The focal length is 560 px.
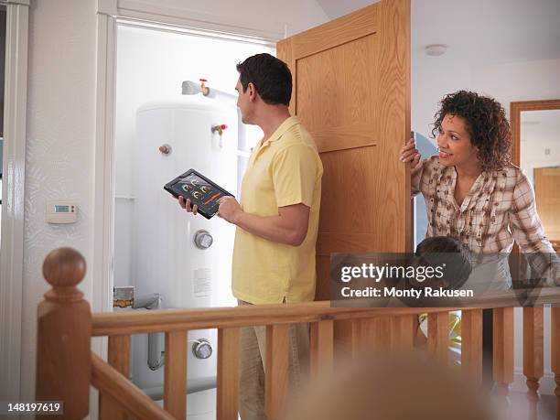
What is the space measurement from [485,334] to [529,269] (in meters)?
0.32

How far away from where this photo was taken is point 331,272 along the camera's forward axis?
221 centimetres

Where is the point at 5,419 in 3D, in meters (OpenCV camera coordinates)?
(-1.22, 0.93, 2.50)

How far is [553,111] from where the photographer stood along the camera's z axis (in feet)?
13.4

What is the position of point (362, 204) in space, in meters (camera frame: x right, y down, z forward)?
(0.31, -0.02, 2.09)

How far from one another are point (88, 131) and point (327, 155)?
111 cm

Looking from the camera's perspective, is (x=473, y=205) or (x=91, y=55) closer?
(x=473, y=205)

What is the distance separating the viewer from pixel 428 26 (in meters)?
3.42

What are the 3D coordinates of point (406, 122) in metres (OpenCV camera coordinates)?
(0.43, -0.30, 1.94)

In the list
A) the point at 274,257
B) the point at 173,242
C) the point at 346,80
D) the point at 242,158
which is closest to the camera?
the point at 274,257

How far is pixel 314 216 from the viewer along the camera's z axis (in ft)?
6.29

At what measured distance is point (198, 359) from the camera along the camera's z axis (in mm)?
3264

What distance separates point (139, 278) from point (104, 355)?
0.88 meters

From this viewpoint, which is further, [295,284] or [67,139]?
[67,139]

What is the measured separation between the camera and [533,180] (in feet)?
13.5

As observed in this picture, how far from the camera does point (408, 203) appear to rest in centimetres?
192

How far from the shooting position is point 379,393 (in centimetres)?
51

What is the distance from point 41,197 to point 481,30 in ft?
8.92

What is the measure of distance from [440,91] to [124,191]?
248cm

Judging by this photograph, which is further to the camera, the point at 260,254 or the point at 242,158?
the point at 242,158

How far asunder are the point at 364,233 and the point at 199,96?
168 centimetres

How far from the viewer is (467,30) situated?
3.49 meters

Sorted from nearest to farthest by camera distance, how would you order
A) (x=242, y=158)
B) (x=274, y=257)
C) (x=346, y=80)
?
(x=274, y=257)
(x=346, y=80)
(x=242, y=158)
